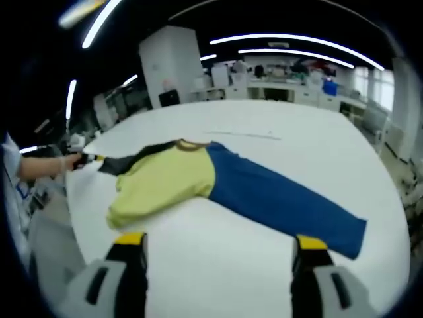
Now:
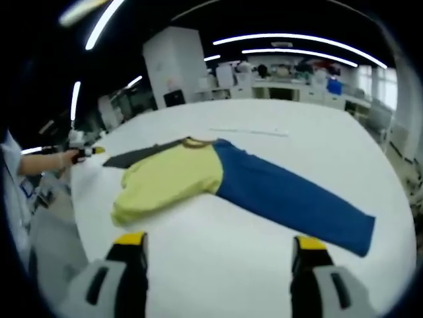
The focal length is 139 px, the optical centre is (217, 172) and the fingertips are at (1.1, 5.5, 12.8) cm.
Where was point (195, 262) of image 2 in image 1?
[190, 264]
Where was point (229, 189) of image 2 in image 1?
[221, 193]
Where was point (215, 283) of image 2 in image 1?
[210, 284]
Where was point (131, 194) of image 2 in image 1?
[126, 198]
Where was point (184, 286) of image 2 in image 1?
[181, 287]
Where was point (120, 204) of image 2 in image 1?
[115, 208]
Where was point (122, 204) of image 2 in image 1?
[118, 208]
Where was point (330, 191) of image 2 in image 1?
[321, 195]
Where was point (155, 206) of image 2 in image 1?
[150, 210]
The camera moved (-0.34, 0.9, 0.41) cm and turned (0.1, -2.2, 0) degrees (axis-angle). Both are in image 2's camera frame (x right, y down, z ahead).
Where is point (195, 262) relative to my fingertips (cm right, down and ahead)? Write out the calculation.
In image 1: (190, 264)
Lens distortion: too large to triangulate
Depth by eye ≈ 16.2 cm
Right of the camera ≈ -3.1 cm
Down from the camera ≈ 12.6 cm
From the fingertips = (right, down, depth) - fingertips = (-3.1, 12.6, 16.2) - (1.1, 5.5, 12.8) = (-4.2, 7.1, 3.4) cm
Between the fingers? no
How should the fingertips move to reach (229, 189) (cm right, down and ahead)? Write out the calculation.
In image 1: (221, 193)
Lens distortion: small
With the camera's turn undone = (221, 193) rotated by (-0.1, 2.2, 0) degrees = (226, 193)
Disparity in y = 193 - 189 = 4 px, too small to triangulate
Depth by eye ≈ 25.6 cm
Right of the camera = (x - centre x) * depth / focal length = (229 - 217) * 25.6 / 139 = 2.2 cm
Down from the camera = (y - centre y) * depth / focal length = (189 - 172) * 25.6 / 139 = 3.1 cm
From the fingertips = (right, down, depth) - fingertips = (2.2, 3.1, 25.6) - (1.1, 5.5, 12.8) = (1.1, -2.4, 12.8) cm
Between the fingers? no
